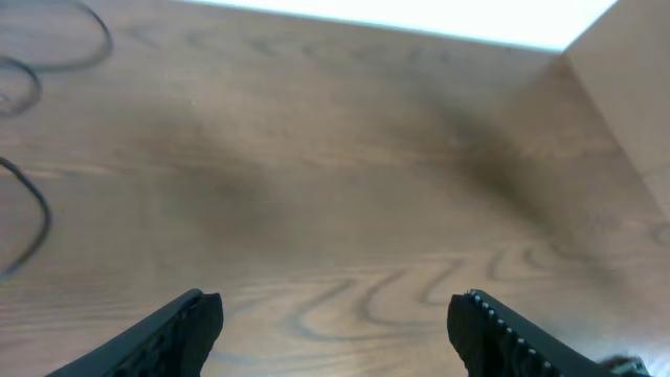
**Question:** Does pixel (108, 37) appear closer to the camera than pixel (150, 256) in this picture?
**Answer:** No

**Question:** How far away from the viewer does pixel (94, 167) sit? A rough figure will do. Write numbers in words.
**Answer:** Forty-two centimetres

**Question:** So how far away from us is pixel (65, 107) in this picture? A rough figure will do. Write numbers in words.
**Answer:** Forty-four centimetres

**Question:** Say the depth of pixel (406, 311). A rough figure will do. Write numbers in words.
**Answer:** Forty-eight centimetres

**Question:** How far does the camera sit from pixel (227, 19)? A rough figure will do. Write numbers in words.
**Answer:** Sixty centimetres

